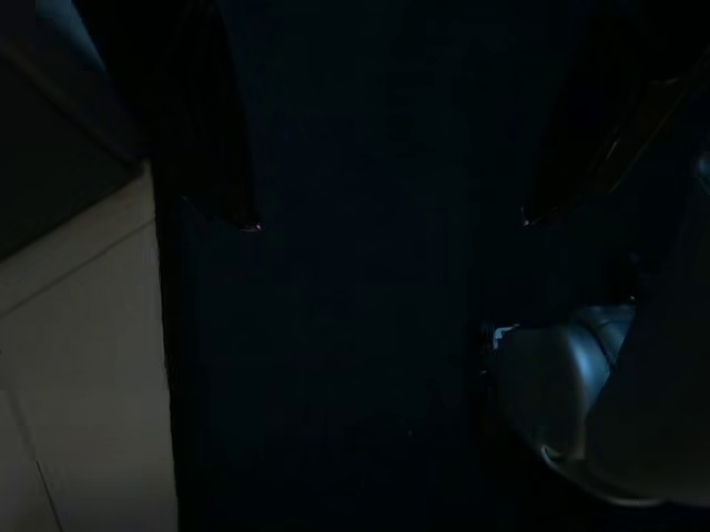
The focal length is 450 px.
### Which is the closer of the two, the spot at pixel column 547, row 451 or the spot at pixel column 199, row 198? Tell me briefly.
Looks like the spot at pixel column 199, row 198.

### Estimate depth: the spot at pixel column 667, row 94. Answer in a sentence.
It's roughly 6.6 cm from the lens.

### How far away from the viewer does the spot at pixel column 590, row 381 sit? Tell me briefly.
Roughly 25.5 cm from the viewpoint.

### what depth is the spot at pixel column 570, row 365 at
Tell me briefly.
Maybe 27.0 cm.

